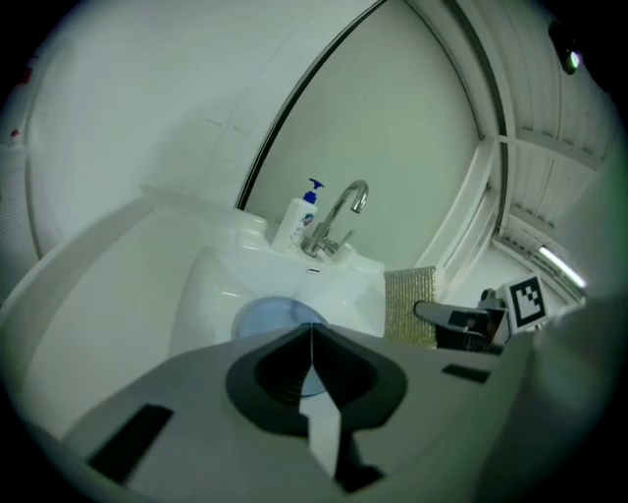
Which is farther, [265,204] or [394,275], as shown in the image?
[265,204]

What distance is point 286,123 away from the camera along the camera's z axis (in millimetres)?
409

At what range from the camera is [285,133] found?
1.398 feet

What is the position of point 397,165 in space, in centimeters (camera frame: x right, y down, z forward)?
(44.9, -46.1, 65.3)

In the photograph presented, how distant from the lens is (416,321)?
18.8cm

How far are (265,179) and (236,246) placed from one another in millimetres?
300

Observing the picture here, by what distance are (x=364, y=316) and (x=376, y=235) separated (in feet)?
1.652

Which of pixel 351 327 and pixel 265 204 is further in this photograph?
pixel 265 204

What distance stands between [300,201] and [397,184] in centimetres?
68.5

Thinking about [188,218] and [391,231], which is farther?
[391,231]

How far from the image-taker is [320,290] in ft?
1.578

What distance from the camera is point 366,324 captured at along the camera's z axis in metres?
0.508

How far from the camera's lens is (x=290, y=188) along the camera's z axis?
1.752 feet

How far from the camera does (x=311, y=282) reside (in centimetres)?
45.1

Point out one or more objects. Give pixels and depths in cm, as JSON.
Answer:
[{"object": "plate", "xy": [264, 316], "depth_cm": 33.6}, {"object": "scrubber", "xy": [410, 307], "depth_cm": 20.0}]

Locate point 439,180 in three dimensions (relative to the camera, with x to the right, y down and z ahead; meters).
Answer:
(0.939, -0.540, 0.838)

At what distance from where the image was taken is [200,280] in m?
0.260

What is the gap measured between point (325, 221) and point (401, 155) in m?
0.634
